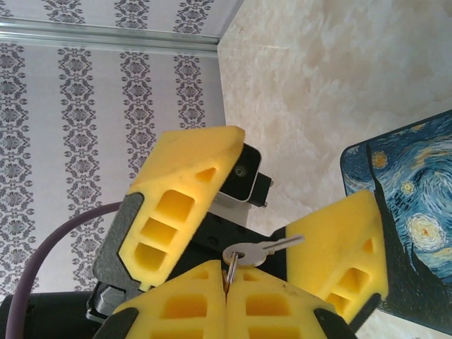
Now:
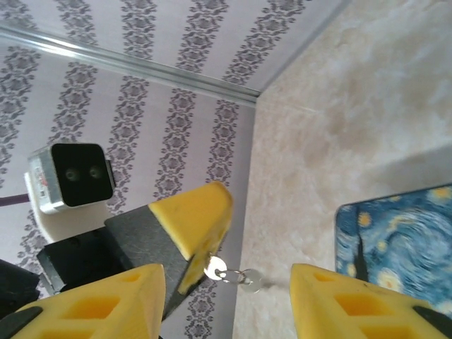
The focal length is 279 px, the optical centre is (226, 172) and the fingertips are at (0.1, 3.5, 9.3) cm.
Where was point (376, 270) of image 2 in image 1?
[405, 217]
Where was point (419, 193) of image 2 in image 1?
[448, 114]
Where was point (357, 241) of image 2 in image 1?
[373, 186]
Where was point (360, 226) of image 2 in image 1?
[375, 168]
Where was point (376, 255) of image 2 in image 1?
[401, 200]
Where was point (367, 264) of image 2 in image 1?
[392, 212]
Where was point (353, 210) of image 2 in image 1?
[362, 151]
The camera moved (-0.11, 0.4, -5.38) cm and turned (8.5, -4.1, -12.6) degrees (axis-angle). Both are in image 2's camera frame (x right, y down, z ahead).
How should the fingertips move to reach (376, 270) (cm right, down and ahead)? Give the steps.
Same point in image 1: (405, 217)
Lens distortion: small
Corrected for the turn = (405, 217) rotated by (-8.5, 4.1, 12.6) degrees = (424, 309)
Parallax in x = 424 - 376 = 48 px
Pixels from centre = 424 - 226 = 198 px
Depth = (focal length * move right - pixels from centre * move ahead) / parallax = (279 * (-0.11) - 198 * (-5.38)) / 48 = (-30.69 - (-1065.24)) / 48 = 1034.55 / 48 = 21.6 cm
Right of the camera ≈ 11.7 cm
Down from the camera ≈ 7.7 cm
Offset = (right, down, depth) - fingertips = (11.7, 7.7, 21.6) - (0.1, 3.5, 9.3) = (11.6, 4.2, 12.3) cm
If I closed now, would that point be between the fingertips? no
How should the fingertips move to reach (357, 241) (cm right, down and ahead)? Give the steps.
Same point in image 1: (373, 186)
Lens distortion: small
Corrected for the turn = (373, 186) rotated by (-8.5, 4.1, 12.6) degrees = (392, 266)
Parallax in x = 392 - 357 = 35 px
Pixels from centre = 392 - 226 = 166 px
Depth = (focal length * move right - pixels from centre * move ahead) / parallax = (279 * (-0.11) - 166 * (-5.38)) / 35 = (-30.69 - (-893.08)) / 35 = 862.39 / 35 = 24.6 cm
Right of the camera ≈ 11.7 cm
Down from the camera ≈ 6.1 cm
Offset = (right, down, depth) - fingertips = (11.7, 6.1, 24.6) - (0.1, 3.5, 9.3) = (11.6, 2.6, 15.3) cm
If I closed now, would that point be between the fingertips? no
